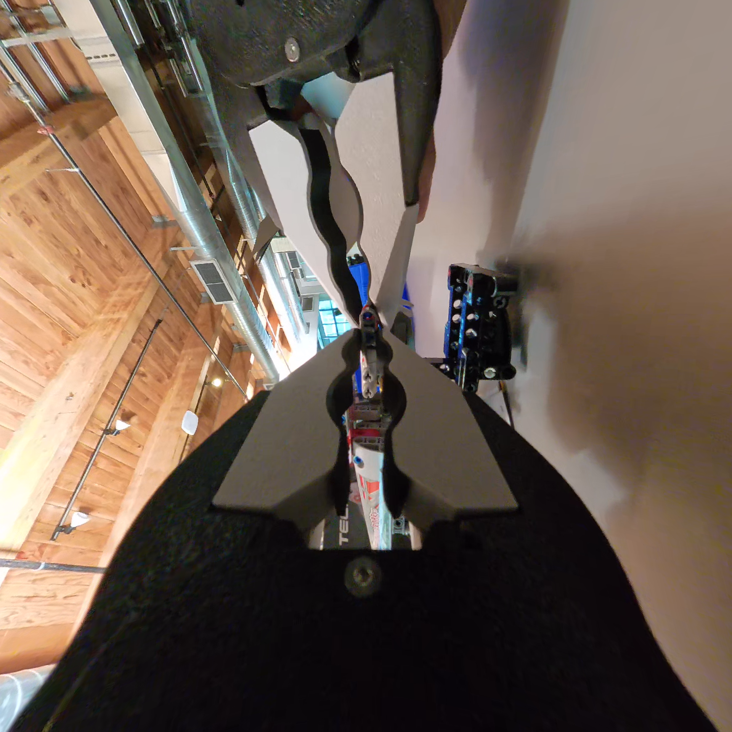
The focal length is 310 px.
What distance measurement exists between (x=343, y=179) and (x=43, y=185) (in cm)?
398.5

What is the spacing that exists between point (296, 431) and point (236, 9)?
0.14 m

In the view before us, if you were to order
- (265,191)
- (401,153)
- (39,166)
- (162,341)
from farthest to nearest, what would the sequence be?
(162,341)
(39,166)
(265,191)
(401,153)

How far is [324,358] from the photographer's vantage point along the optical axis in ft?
0.37

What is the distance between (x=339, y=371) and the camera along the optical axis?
4.13 inches

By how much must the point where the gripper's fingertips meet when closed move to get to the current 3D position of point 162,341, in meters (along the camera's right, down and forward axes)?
(-2.660, -0.307, 3.863)

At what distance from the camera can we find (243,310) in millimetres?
4609

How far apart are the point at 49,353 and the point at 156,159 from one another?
208.4 cm

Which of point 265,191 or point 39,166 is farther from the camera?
point 39,166

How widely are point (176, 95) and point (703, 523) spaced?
639.7 centimetres

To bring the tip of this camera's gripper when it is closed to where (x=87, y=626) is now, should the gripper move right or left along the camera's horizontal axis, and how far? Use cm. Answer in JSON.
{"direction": "left", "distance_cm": 4.3}

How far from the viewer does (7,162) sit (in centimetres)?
207.6

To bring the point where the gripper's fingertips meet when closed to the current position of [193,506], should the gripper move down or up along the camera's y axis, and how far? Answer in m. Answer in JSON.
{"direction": "down", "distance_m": 0.044}

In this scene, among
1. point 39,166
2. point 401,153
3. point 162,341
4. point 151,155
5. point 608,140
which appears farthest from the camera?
point 162,341

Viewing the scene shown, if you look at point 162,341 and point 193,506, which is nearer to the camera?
point 193,506

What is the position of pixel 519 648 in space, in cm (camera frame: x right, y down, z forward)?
(2.1, 3.9, 4.3)

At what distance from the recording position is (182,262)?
4.59 m

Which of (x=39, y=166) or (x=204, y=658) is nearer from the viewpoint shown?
(x=204, y=658)

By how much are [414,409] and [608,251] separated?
0.07 meters

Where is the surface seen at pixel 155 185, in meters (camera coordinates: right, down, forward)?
(-2.571, -2.208, 3.748)

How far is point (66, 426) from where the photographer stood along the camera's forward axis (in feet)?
7.53

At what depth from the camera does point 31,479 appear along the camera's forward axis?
6.744 ft

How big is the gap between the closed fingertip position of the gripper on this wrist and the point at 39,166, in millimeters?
3520

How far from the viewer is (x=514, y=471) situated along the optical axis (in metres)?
0.07

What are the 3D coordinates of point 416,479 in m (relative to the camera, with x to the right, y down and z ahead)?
(0.011, 0.026, 0.069)

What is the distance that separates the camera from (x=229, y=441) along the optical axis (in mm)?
79

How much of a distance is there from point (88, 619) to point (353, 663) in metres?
0.04
